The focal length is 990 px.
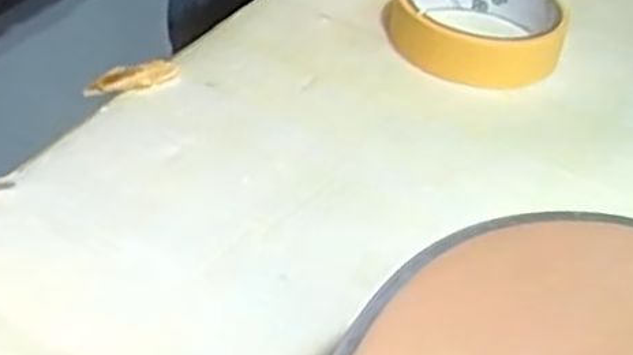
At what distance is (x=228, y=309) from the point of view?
345mm

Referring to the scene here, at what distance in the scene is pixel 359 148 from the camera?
0.42 meters

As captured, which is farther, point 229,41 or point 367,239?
point 229,41

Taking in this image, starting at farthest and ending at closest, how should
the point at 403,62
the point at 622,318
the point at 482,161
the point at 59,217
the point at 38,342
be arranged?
the point at 403,62 > the point at 482,161 > the point at 59,217 > the point at 38,342 > the point at 622,318

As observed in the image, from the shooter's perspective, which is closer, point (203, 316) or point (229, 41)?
point (203, 316)

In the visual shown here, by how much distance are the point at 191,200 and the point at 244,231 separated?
27 mm

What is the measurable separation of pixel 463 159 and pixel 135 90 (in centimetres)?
15.0

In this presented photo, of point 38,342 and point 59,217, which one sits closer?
point 38,342

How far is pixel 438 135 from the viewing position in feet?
1.44

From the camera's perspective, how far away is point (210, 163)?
0.41 m

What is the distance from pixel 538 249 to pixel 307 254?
111 mm

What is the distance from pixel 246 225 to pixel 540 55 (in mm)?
180

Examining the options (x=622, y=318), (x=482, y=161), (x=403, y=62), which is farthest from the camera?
(x=403, y=62)

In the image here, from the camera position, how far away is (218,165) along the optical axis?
0.41 meters

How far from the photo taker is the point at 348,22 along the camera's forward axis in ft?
1.68

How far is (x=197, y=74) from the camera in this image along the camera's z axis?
1.496 ft

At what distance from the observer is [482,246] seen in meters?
0.28

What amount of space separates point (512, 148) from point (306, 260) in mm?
122

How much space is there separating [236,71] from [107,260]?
134mm

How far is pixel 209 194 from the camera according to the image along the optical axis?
39.1 centimetres

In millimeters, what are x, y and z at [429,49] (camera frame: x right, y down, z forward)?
(55, -62, 479)

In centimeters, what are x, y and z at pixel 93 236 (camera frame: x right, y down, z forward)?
(-8.3, 2.2, 36.7)

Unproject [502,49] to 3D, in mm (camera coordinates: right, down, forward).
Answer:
(88, -60, 467)
